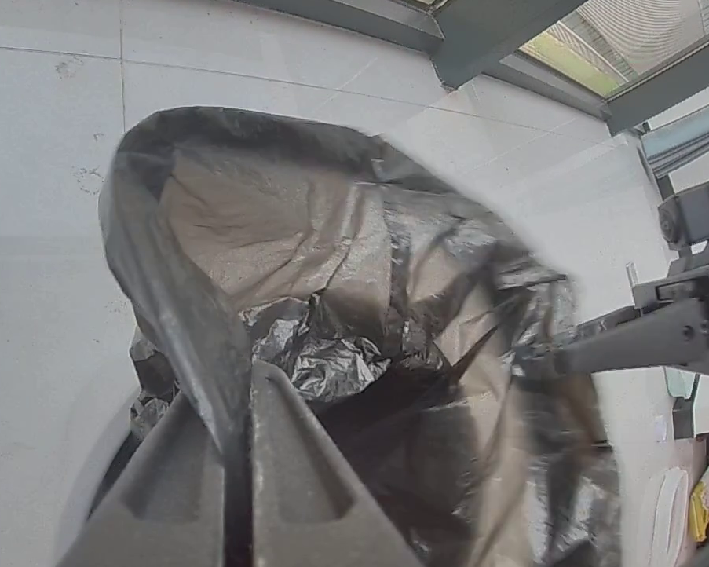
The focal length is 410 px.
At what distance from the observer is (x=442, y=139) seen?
72.7 cm

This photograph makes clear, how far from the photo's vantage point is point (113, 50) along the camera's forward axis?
13.26 inches

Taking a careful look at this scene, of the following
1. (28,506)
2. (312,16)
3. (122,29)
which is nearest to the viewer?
(28,506)

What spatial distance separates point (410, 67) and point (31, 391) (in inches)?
30.17

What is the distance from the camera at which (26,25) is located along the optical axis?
0.268m

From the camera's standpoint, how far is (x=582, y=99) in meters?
1.418

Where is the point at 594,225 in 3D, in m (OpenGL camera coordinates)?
(0.743, 0.134, -1.232)

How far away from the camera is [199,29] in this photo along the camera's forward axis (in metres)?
0.416

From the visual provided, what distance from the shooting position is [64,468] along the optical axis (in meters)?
0.286

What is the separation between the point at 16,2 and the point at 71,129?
0.175 m

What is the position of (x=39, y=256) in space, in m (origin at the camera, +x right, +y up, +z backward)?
(-0.264, 0.008, -0.284)

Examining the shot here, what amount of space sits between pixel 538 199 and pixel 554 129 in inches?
15.70

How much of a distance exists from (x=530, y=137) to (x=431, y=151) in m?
0.491

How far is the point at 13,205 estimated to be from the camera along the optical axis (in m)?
0.268

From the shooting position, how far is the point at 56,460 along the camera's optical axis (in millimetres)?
282

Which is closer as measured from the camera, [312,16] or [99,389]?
[99,389]

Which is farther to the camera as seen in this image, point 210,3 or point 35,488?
point 210,3

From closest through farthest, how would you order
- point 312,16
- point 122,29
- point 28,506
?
point 28,506 → point 122,29 → point 312,16

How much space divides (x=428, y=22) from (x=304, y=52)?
1.081 feet

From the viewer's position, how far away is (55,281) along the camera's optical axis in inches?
11.51

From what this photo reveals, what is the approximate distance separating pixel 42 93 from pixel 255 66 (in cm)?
27.7

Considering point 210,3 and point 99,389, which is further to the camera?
point 210,3

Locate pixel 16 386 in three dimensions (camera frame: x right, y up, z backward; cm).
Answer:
(-26.0, -10.5, -26.5)
